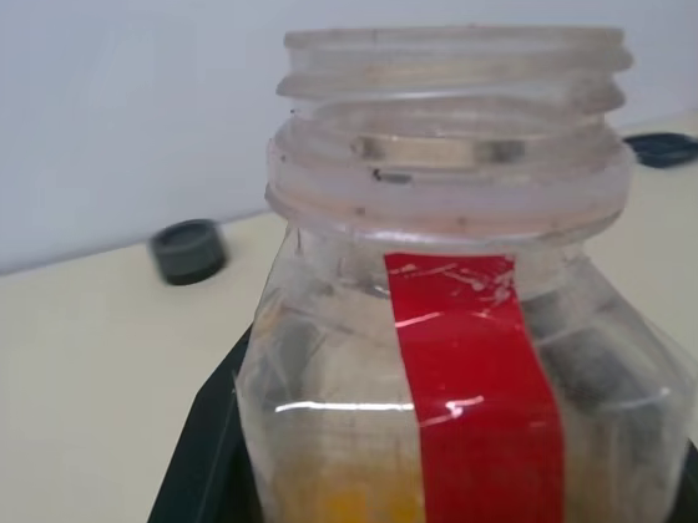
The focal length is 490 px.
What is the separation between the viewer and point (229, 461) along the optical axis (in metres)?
0.062

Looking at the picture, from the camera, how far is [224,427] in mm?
66

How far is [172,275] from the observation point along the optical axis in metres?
0.418

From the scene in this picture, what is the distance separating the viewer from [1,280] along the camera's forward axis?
1.578 feet

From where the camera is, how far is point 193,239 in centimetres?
41.4

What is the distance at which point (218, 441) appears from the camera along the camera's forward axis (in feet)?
0.212

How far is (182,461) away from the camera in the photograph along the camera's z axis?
0.063 m

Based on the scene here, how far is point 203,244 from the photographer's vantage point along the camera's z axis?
0.409 meters

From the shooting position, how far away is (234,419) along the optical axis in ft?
0.220
